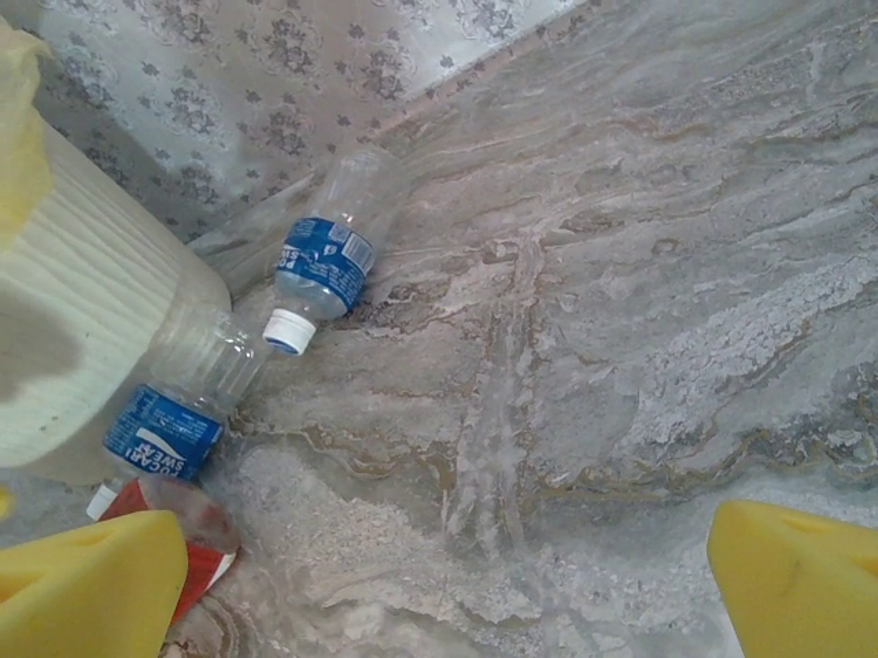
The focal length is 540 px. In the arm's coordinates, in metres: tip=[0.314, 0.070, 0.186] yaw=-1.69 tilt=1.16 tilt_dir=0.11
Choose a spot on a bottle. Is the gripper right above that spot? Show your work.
Bottle: at (327, 257)
Spot straight below the gripper: (643, 644)
Error right in the image ~ -0.141 m
Error up in the image ~ 0.231 m
Image right, in the arm's axes = (cos(yaw), sin(yaw)) = (cos(-1.69), sin(-1.69)) = (-0.119, -0.993)
Image up, in the arm's axes = (-sin(yaw), cos(yaw)) = (0.993, -0.119)
Move = error right * image right + error up * image up = -0.141 * (-0.119, -0.993) + 0.231 * (0.993, -0.119) = (0.246, 0.113) m
New position = tip + move = (0.314, 0.070) + (0.246, 0.113) = (0.560, 0.183) m
Distance to move = sqrt(0.246**2 + 0.113**2) = 0.271 m
Lined up (within 0.02 m)? 0.271 >= 0.02, so no
